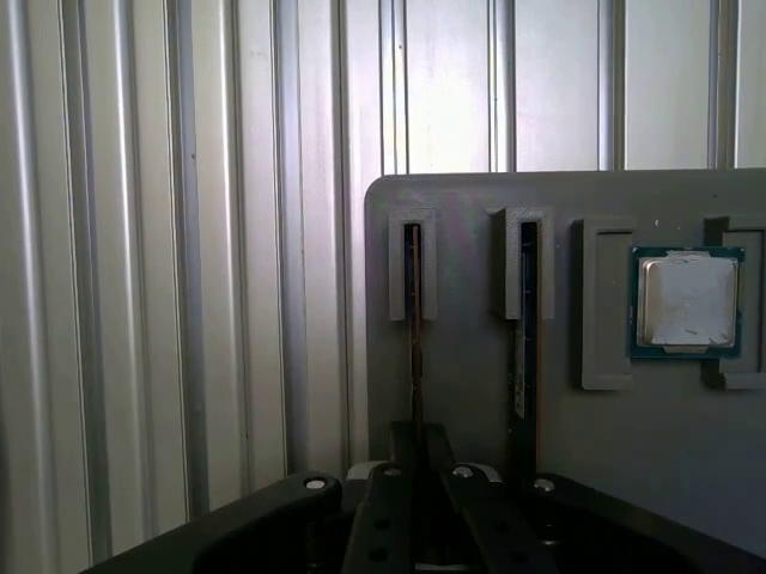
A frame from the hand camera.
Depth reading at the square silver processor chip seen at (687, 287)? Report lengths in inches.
I'd say 6.0 in.
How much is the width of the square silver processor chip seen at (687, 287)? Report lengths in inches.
Best guess: 1.3 in.
